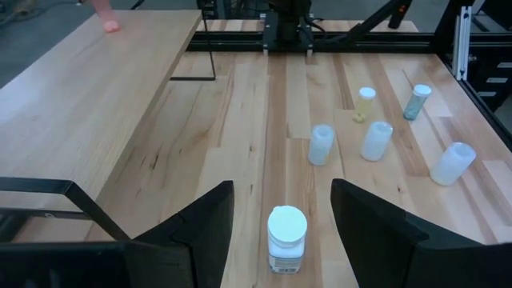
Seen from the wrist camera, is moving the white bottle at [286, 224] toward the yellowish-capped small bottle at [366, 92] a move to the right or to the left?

right

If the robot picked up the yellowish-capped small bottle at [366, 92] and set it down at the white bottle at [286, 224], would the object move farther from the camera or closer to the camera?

closer

